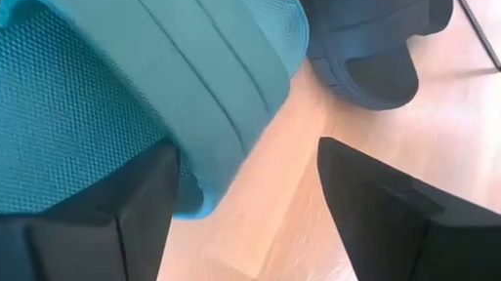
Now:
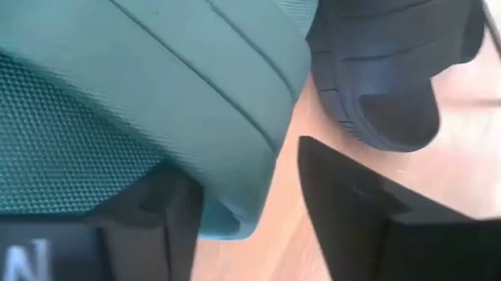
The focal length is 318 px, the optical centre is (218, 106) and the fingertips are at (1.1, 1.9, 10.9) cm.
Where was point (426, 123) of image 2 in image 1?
[405, 82]
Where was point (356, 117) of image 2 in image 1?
[344, 79]
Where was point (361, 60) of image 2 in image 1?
[344, 28]
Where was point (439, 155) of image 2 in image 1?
[423, 116]
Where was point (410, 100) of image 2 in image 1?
[390, 62]
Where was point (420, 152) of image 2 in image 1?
[404, 110]
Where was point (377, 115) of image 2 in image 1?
[362, 77]
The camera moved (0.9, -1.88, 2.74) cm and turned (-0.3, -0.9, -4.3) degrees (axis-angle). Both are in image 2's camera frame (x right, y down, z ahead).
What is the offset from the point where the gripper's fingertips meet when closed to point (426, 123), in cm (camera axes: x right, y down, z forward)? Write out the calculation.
In image 1: (405, 82)
Lens distortion: small
Without the rotation = (405, 82) rotated by (0.3, 0.9, 4.3) degrees = (413, 95)
Parallax in y = 95 - 123 = -28 px
Pixels from centre = 95 - 106 = -11 px
Depth = (focal length * move down - pixels from centre * move ahead) / parallax = (318 * (-1.88) - (-11) * 2.74) / (-28) = (-597.84 - (-30.14)) / (-28) = -567.7 / (-28) = 20.3 cm
Right of the camera = (x - centre x) * depth / focal length = (426 - 218) * 20.3 / 318 = 13.3 cm
Down from the camera = (y - centre y) * depth / focal length = (123 - 106) * 20.3 / 318 = 1.1 cm
Offset = (right, down, depth) - fingertips = (13.3, 1.1, 20.3) - (1.1, 1.9, 10.9) = (12.2, -0.8, 9.4) cm
Between the fingers? no
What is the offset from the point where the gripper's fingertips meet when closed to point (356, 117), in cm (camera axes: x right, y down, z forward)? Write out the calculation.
In image 1: (344, 79)
Lens distortion: small
Without the rotation = (344, 79) rotated by (0.3, 0.9, 4.3) degrees = (352, 87)
Parallax in y = 87 - 117 = -30 px
Pixels from centre = 87 - 106 = -19 px
Depth = (focal length * move down - pixels from centre * move ahead) / parallax = (318 * (-1.88) - (-19) * 2.74) / (-30) = (-597.84 - (-52.06)) / (-30) = -545.78 / (-30) = 18.2 cm
Right of the camera = (x - centre x) * depth / focal length = (356 - 218) * 18.2 / 318 = 7.9 cm
Down from the camera = (y - centre y) * depth / focal length = (117 - 106) * 18.2 / 318 = 0.6 cm
Offset = (right, down, depth) - fingertips = (7.9, 0.6, 18.2) - (1.1, 1.9, 10.9) = (6.8, -1.3, 7.3) cm
Between the fingers? no
